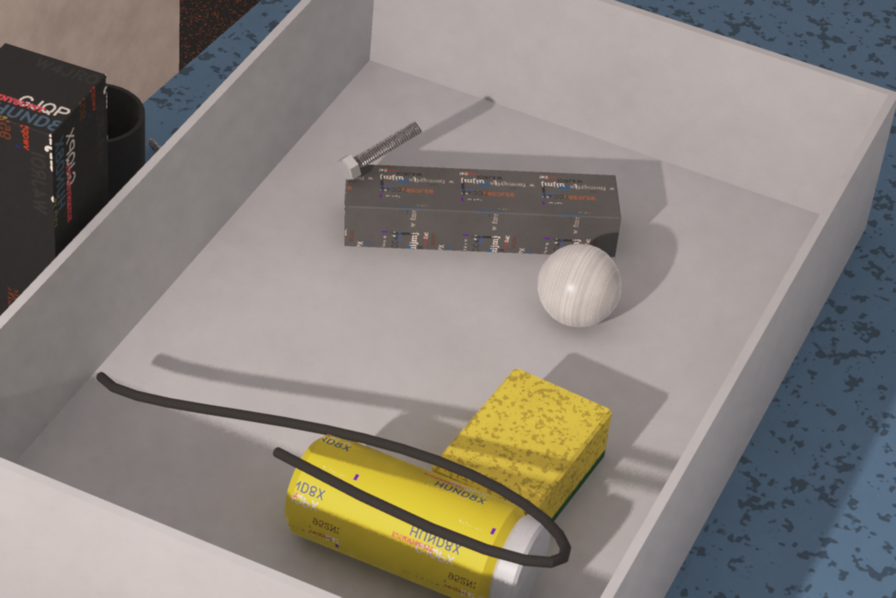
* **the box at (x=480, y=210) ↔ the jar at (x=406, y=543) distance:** 0.3 m
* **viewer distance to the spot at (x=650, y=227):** 1.7 m
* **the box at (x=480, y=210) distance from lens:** 1.7 m
